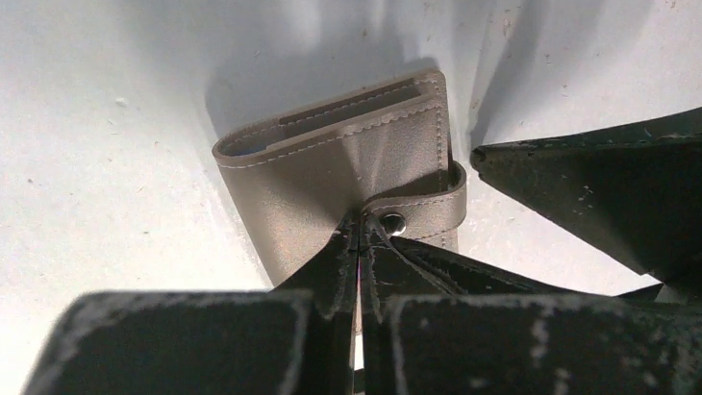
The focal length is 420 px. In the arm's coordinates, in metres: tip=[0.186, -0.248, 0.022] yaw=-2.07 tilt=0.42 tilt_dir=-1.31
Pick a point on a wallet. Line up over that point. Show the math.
Wallet: at (351, 154)
Where the gripper would land: (347, 199)
Error right in the image ~ -0.003 m
Error up in the image ~ 0.030 m
Image right, in the arm's axes = (cos(yaw), sin(yaw)) = (cos(-2.07), sin(-2.07)) = (-0.479, -0.878)
Image up, in the arm's axes = (-sin(yaw), cos(yaw)) = (0.878, -0.479)
Move = error right * image right + error up * image up = -0.003 * (-0.479, -0.878) + 0.030 * (0.878, -0.479) = (0.028, -0.012) m
Target = tip + move = (0.186, -0.248) + (0.028, -0.012) = (0.214, -0.260) m
Distance to move = sqrt(0.028**2 + (-0.012)**2) = 0.030 m
Lined up before moving (within 0.02 m)? 0.030 >= 0.02, so no
